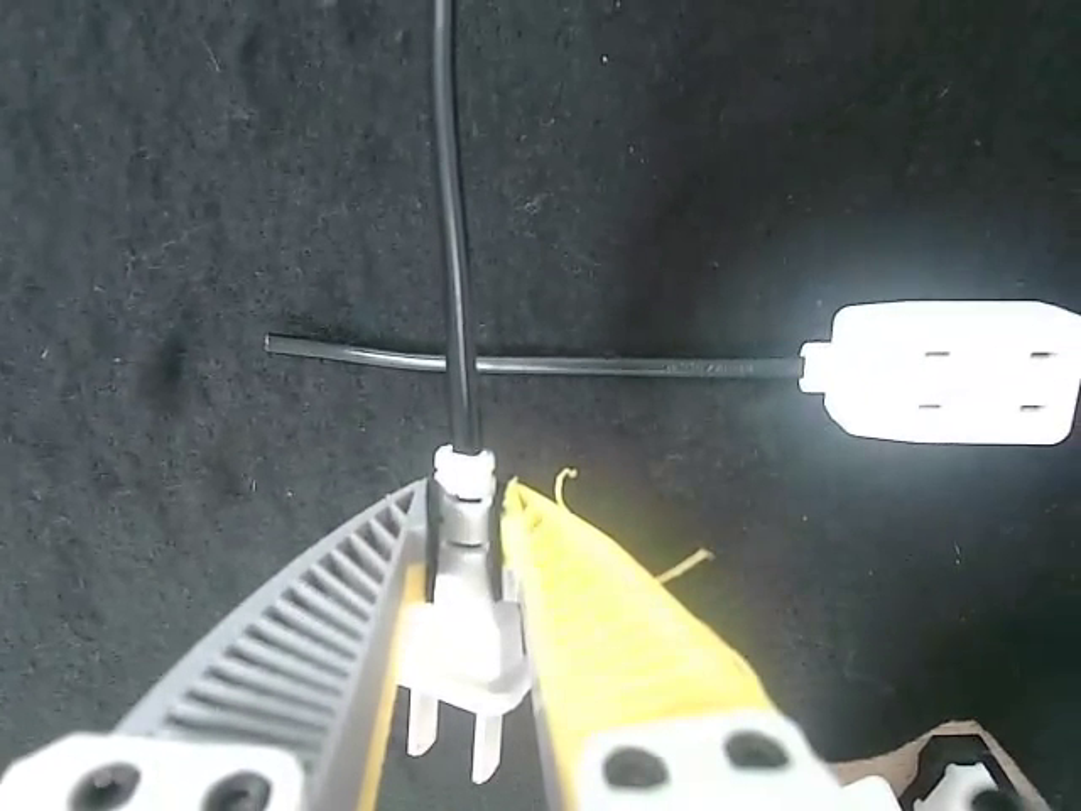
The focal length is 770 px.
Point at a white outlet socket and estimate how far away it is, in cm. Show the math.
Position in the image: (946, 374)
Opposite edges: (939, 301), (939, 443)
Size in pixels = 443 - 301 = 142 px
Actual size ≈ 3.4 cm
Distance from the camera = focal length × actual size / size in pixels = 770 × 3.4 / 142 = 18.4 cm
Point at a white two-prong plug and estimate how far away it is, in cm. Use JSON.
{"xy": [460, 646], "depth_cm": 12.9}
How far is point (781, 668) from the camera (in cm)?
21.3
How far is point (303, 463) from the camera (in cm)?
21.2
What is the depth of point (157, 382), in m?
0.210
